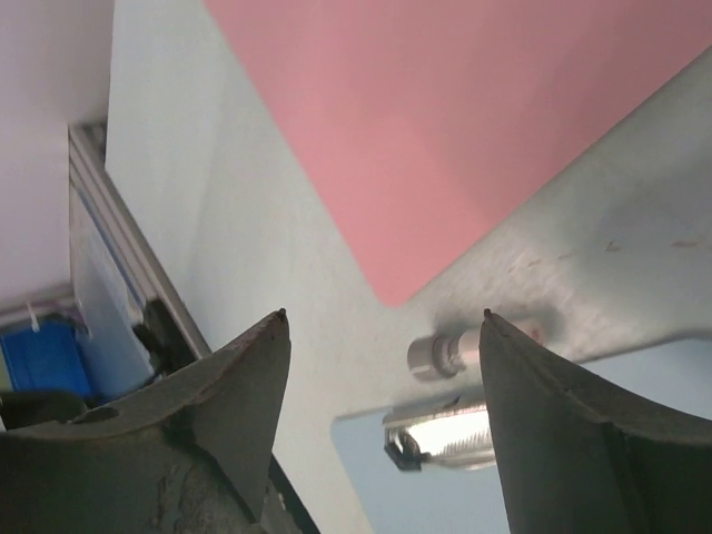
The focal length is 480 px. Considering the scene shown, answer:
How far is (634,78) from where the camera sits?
0.122 metres

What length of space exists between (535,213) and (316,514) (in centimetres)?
27.0

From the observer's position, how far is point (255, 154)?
26.8cm

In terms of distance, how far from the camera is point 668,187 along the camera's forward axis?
0.404 ft

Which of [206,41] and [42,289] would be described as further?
[42,289]

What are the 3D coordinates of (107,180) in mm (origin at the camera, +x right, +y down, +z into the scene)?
(-237, -82, 474)

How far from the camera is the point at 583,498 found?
0.069 m

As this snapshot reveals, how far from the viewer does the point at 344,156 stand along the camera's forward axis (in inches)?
8.43

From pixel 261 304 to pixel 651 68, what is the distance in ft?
0.795

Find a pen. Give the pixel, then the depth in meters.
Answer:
(448,350), 0.182 meters

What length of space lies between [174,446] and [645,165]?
0.131 metres

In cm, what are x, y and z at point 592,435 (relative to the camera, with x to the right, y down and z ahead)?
(3.4, 2.4, 6.6)

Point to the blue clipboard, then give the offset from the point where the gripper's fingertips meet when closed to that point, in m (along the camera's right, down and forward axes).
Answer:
(682, 384), offset (0.086, 0.017, -0.017)

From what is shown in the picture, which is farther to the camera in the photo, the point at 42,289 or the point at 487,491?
the point at 42,289

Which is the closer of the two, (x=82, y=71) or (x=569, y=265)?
(x=569, y=265)

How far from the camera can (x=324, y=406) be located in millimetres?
283

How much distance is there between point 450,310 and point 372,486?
13.3 centimetres

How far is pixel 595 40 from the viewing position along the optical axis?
0.127m

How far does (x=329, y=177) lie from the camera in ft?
0.740
